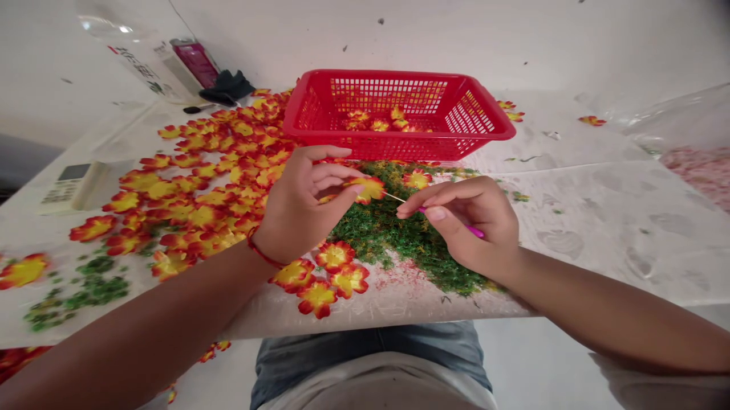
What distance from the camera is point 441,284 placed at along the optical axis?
236 mm

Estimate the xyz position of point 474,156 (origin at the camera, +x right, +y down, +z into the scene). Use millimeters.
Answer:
(232, -130, 370)

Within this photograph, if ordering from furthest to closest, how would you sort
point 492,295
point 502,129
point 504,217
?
1. point 502,129
2. point 492,295
3. point 504,217

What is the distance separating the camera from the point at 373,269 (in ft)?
0.80

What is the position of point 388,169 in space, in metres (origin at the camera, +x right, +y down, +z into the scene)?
(0.046, -0.080, 0.310)

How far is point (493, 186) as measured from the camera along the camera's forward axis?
0.450 feet

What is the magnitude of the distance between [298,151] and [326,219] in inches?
3.55

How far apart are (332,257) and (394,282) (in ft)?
0.30

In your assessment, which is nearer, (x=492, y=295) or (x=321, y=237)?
(x=321, y=237)

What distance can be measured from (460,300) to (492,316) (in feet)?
0.15

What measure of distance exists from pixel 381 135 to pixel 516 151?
31.7 cm

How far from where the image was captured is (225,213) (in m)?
0.27

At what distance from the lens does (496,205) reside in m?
0.14

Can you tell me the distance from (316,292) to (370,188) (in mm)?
186

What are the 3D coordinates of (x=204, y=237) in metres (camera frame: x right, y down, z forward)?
(-0.217, 0.062, 0.247)

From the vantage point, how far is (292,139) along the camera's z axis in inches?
12.54

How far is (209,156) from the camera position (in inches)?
13.54

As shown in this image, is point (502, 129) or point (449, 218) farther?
point (502, 129)

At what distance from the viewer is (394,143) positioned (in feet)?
1.09

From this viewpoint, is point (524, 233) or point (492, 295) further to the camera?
point (524, 233)

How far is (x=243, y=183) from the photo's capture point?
297 millimetres

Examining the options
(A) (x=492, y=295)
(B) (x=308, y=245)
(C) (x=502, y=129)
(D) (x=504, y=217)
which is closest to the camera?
(D) (x=504, y=217)

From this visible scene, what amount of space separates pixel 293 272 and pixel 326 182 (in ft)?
0.53
